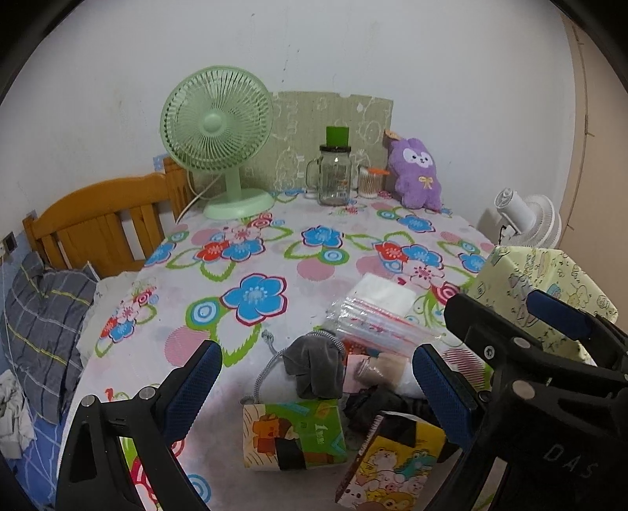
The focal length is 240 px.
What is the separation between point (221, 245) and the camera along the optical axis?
0.396 metres

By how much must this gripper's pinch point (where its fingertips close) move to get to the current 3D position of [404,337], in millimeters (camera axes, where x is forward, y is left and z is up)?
(66, -77, -20)

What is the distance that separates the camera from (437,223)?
49.4cm

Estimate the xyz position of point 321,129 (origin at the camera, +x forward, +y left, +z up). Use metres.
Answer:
(0.560, -0.012, 0.384)

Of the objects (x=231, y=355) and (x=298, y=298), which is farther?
(x=298, y=298)

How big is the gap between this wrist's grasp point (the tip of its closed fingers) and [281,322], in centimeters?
13.5

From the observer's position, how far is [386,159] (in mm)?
624

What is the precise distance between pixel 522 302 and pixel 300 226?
1.261 ft

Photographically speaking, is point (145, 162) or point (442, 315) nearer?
point (442, 315)

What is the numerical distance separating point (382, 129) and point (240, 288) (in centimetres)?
57.5

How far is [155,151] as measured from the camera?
50.5 centimetres

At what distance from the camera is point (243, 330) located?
24.7 centimetres

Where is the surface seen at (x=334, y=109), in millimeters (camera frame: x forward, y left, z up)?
(529, -48, 436)

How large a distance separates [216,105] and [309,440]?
1.528 feet

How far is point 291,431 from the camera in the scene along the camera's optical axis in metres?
0.142

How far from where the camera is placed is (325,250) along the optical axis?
1.254 feet

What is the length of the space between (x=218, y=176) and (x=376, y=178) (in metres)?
0.432

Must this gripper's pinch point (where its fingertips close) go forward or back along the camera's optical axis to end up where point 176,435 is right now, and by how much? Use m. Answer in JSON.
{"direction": "back", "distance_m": 0.071}

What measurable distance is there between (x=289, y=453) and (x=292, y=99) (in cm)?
68.1

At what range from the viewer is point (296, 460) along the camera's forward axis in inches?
4.93

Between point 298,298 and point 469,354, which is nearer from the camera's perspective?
point 469,354

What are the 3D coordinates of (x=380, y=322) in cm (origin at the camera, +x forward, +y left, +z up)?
(19.8, -5.5, -4.0)

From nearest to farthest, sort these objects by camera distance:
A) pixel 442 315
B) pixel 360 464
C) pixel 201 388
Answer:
1. pixel 201 388
2. pixel 360 464
3. pixel 442 315

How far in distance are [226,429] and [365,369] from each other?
126mm

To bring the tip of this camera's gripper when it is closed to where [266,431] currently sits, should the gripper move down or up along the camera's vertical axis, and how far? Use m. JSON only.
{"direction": "down", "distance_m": 0.074}

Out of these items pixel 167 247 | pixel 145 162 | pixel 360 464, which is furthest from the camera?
pixel 145 162

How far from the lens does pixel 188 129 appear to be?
12.78 inches
